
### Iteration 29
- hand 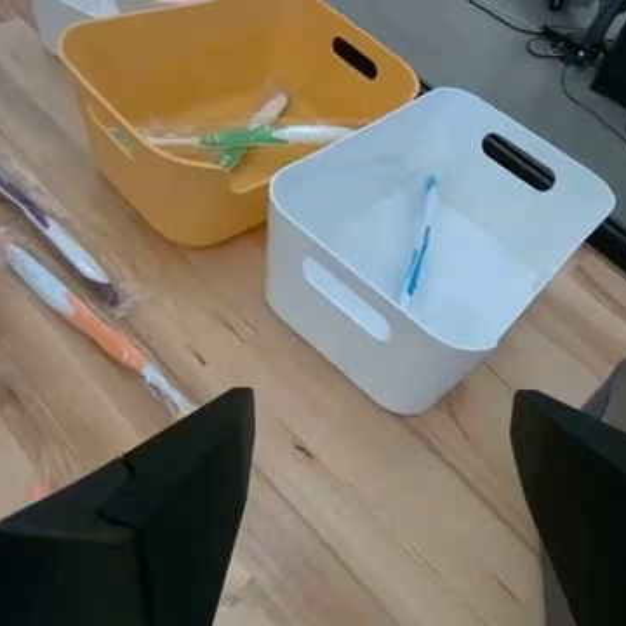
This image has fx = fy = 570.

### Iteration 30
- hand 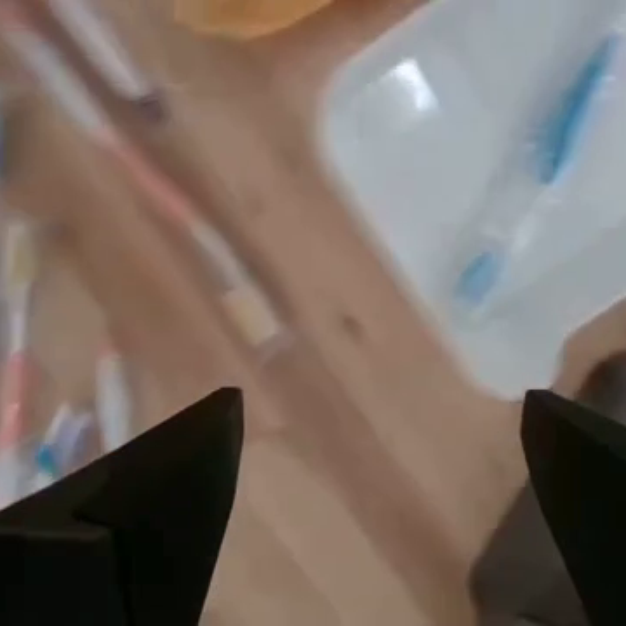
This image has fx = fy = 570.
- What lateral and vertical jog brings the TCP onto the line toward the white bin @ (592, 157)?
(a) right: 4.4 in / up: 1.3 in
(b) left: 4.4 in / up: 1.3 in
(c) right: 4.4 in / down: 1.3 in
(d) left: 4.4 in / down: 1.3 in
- (a) right: 4.4 in / up: 1.3 in

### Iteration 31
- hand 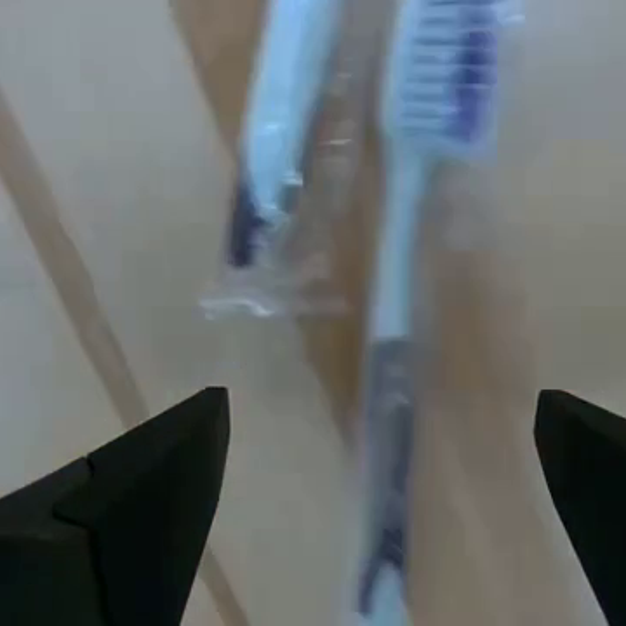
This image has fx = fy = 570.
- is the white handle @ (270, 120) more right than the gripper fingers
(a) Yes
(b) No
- (b) No

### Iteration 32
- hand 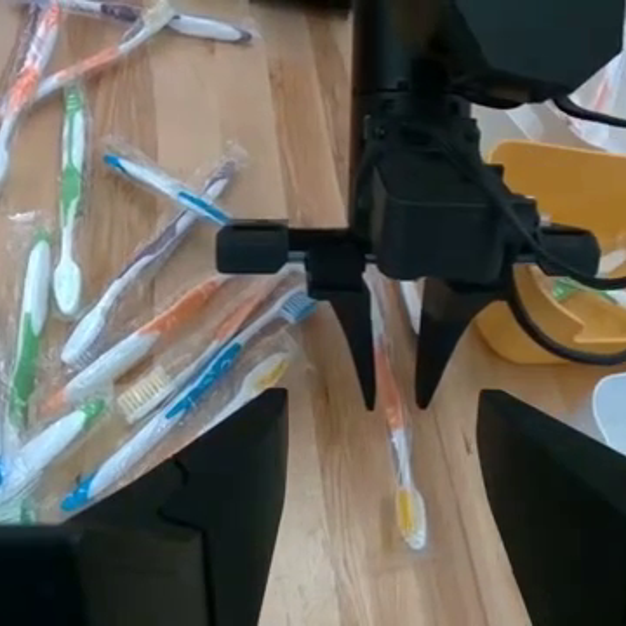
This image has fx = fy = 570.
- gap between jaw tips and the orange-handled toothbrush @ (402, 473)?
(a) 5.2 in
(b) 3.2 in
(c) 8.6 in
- (c) 8.6 in

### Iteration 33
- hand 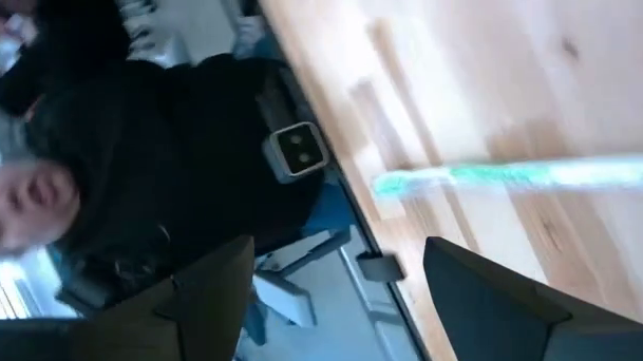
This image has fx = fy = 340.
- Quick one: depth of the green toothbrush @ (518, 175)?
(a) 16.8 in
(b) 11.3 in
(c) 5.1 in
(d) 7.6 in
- (d) 7.6 in

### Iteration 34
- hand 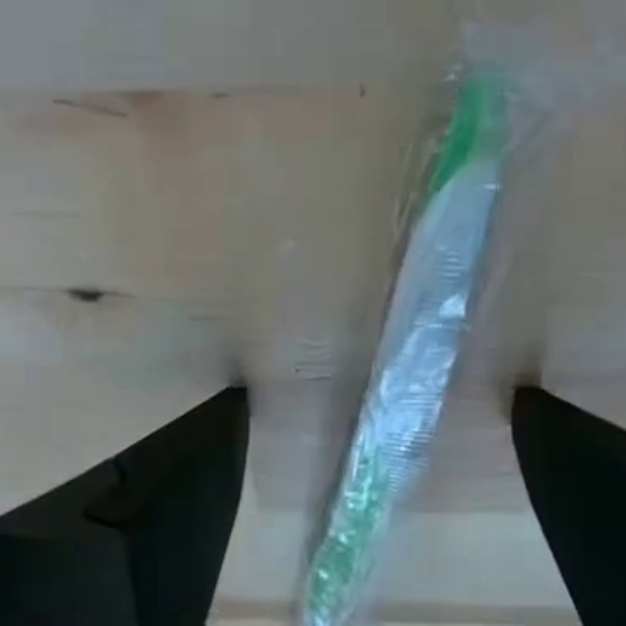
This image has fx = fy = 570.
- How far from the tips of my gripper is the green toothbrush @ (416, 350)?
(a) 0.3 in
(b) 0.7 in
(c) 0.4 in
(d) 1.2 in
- (d) 1.2 in
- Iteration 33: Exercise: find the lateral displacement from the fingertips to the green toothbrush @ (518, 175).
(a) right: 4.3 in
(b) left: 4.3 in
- (a) right: 4.3 in
